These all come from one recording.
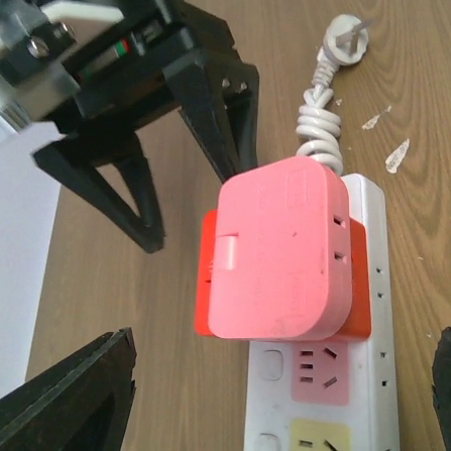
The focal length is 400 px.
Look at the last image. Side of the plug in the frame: right.
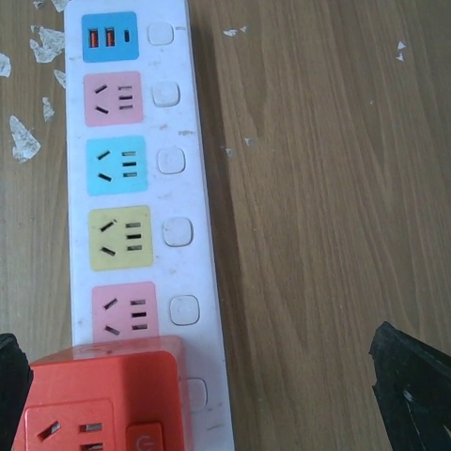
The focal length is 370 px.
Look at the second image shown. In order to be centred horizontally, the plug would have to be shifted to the right.
